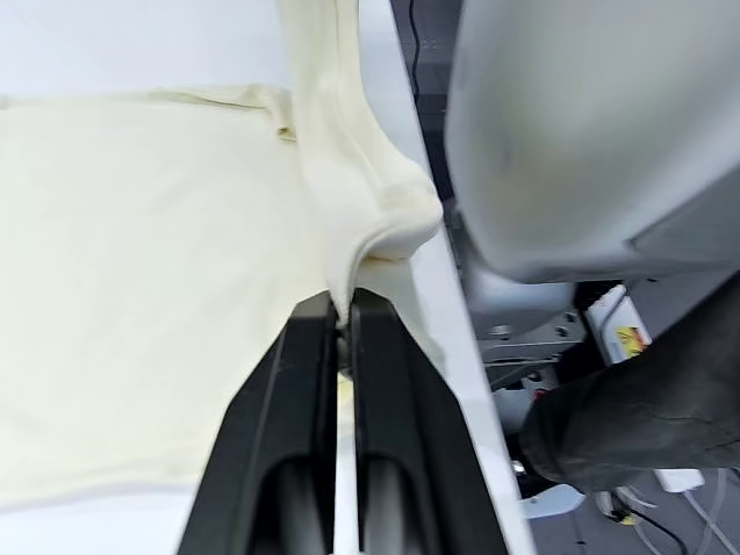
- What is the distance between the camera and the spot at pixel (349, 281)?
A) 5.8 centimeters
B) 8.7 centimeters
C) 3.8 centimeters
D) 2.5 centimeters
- B
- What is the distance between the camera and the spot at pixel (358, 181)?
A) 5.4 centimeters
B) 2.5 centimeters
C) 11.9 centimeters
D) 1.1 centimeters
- C
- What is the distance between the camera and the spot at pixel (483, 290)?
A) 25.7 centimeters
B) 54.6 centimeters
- A
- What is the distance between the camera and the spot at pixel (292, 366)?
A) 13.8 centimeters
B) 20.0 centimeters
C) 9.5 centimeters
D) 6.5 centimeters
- D
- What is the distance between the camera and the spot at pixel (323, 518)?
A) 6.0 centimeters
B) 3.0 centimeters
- A
